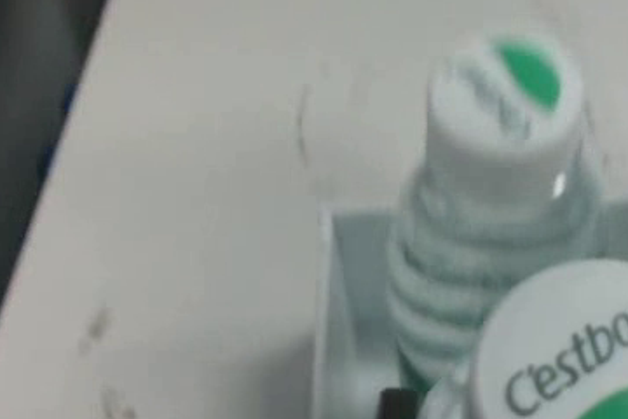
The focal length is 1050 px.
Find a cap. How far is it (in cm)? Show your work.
Location: (505, 112)
Edges: (505, 34), (505, 205)
Apparent span = 205 − 34 = 171 px
Real span ≈ 4.0 cm
Depth = focal length × real span ÷ apparent span = 1050 × 4.0 ÷ 171 = 24.6 cm
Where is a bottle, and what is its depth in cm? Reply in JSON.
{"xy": [501, 199], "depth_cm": 25.0}
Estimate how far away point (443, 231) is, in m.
0.266
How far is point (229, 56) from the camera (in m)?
0.466
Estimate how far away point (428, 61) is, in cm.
45.3
